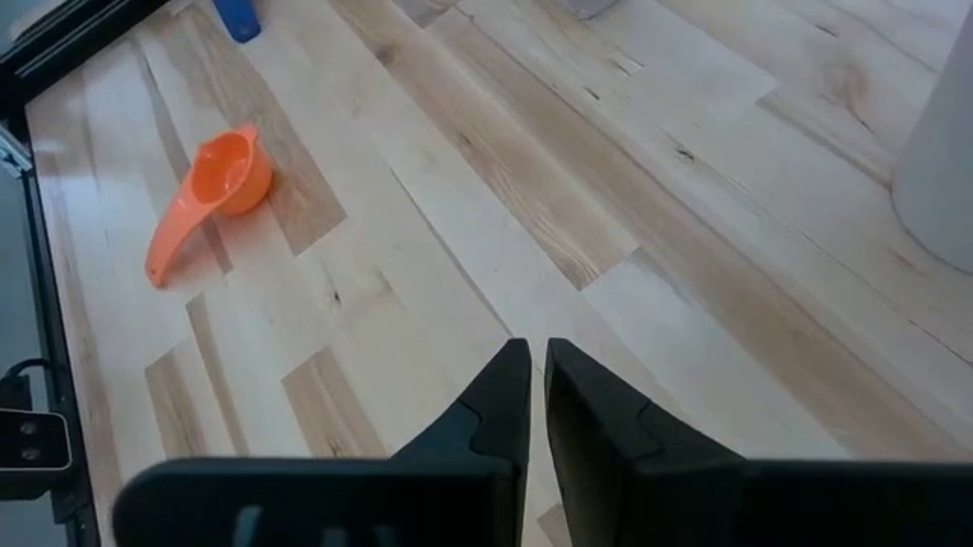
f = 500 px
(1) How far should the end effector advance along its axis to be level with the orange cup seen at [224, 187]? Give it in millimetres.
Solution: 261 millimeters
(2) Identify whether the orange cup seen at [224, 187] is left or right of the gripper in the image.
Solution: left
